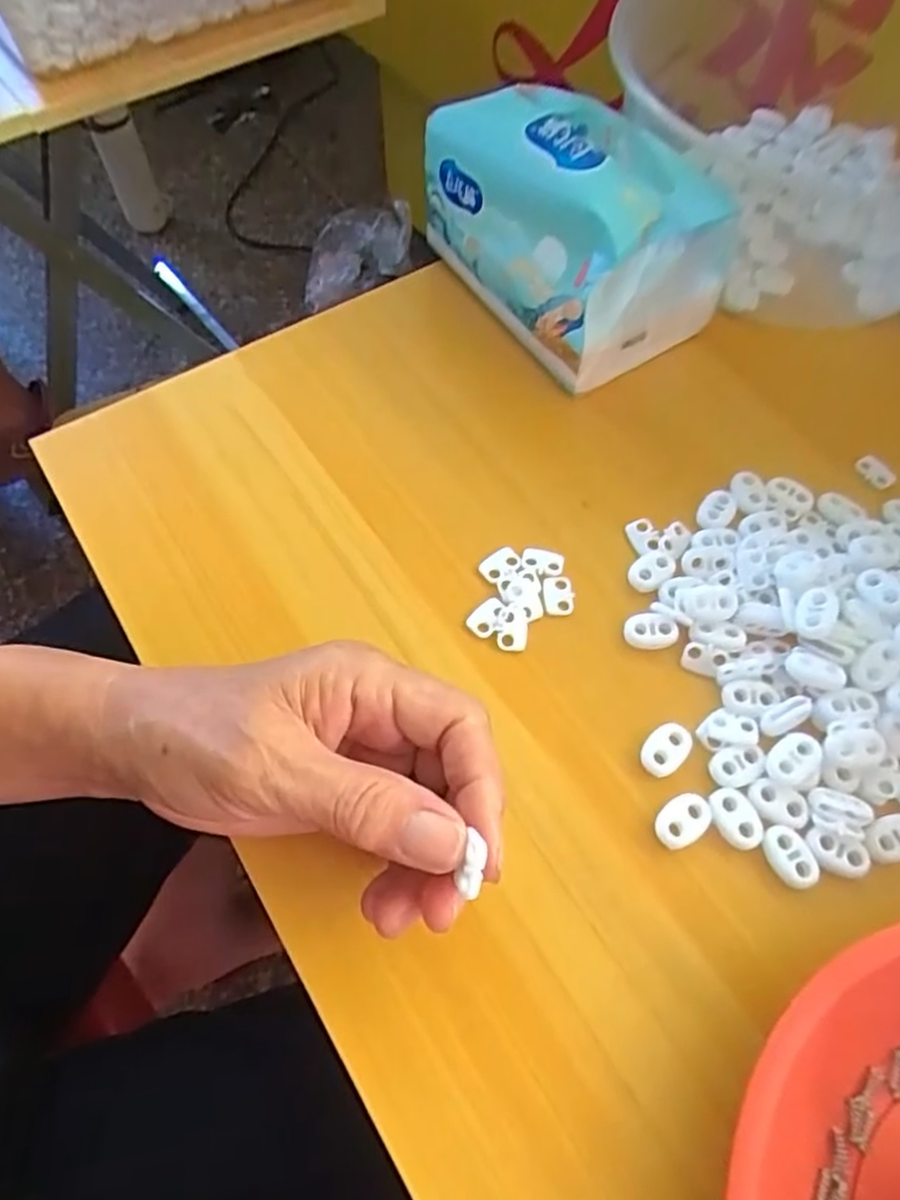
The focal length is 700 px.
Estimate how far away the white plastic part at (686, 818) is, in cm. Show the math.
Endpoints: (654, 821), (712, 821)
True size ~ 2.2 cm
Apparent size = 712 - 654 = 58 px
Depth = focal length * true size / apparent size = 700 * 2.2 / 58 = 26.6 cm
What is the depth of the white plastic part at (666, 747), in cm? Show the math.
Endpoints: (686, 728), (646, 772)
True size ~ 2.3 cm
Apparent size = sqrt((686 - 646)**2 + (772 - 728)**2) = 59 px
Depth = focal length * true size / apparent size = 700 * 2.3 / 59 = 27.3 cm
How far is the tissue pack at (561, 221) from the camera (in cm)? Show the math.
Endpoints: (456, 100), (684, 341)
True size ~ 16.9 cm
Apparent size = sqrt((684 - 456)**2 + (341 - 100)**2) = 332 px
Depth = focal length * true size / apparent size = 700 * 16.9 / 332 = 35.6 cm
